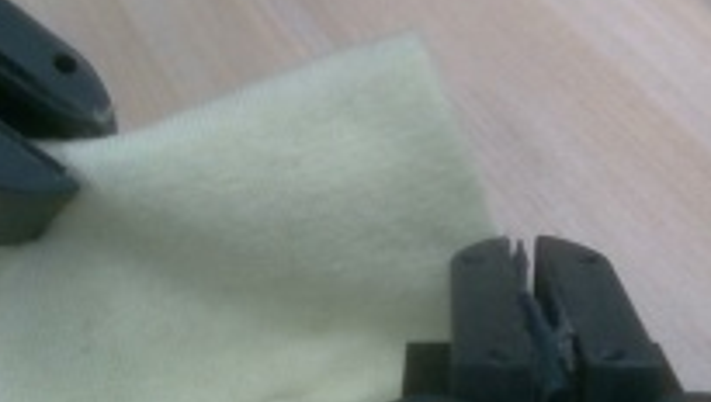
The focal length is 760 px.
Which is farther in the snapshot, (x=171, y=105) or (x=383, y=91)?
(x=171, y=105)

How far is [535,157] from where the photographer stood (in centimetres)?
14.7

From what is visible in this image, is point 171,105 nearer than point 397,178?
No

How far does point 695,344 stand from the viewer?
11.9 centimetres

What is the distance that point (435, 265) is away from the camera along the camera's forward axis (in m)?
0.093

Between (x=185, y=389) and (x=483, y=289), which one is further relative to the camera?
(x=185, y=389)

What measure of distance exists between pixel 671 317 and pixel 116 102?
0.129m

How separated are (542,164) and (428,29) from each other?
0.154ft

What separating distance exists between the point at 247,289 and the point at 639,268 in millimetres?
71

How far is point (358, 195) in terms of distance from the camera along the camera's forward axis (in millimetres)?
91

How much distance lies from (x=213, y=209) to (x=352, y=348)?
0.026 m

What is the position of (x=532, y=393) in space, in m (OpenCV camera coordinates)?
(0.016, 0.018, 0.067)

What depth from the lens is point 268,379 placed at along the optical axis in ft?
0.333

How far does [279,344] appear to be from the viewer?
0.101 meters

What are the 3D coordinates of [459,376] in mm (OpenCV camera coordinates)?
(10, 16, 67)

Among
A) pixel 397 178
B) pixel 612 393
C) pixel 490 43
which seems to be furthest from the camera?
pixel 490 43

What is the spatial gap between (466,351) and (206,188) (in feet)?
0.129

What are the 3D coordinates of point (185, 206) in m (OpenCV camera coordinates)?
(-0.020, 0.001, 0.093)

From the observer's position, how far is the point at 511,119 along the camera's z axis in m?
0.154

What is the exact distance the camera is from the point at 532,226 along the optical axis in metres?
0.138

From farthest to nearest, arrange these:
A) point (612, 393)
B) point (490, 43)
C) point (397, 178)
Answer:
point (490, 43) > point (397, 178) > point (612, 393)

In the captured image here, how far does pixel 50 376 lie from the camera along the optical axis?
0.104 metres
